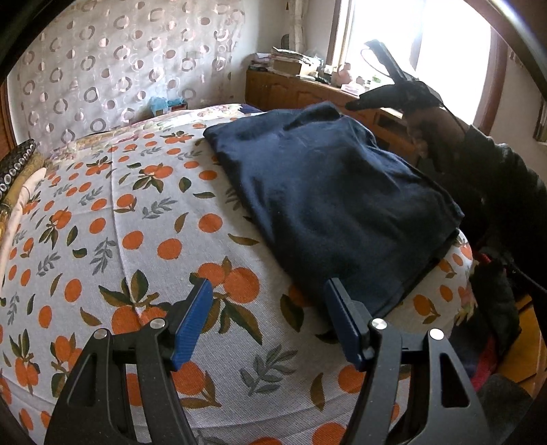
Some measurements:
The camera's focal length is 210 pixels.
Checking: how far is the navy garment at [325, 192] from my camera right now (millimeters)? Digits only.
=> 187
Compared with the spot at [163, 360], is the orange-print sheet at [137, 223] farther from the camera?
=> Yes.
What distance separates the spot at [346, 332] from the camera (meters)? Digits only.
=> 0.077
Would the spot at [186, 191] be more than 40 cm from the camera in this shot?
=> No.
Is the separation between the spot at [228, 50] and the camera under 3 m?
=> Yes.
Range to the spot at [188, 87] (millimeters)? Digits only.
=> 1511
